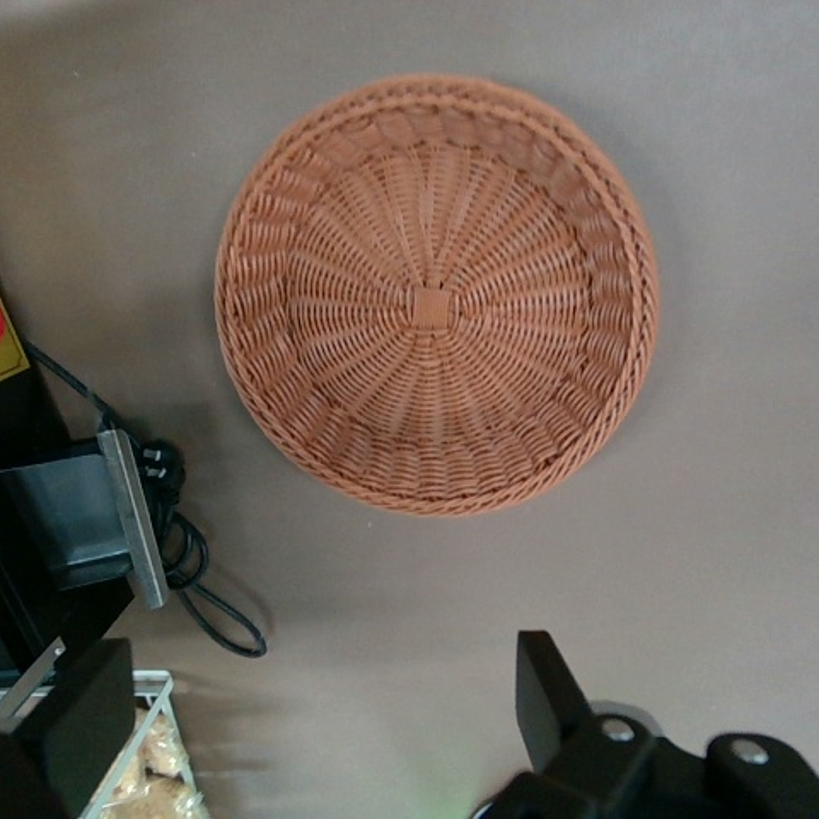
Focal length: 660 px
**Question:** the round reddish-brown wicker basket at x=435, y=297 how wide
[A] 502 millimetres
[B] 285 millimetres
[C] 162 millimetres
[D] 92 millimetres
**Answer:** B

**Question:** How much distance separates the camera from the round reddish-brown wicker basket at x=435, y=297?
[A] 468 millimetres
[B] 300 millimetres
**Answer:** A

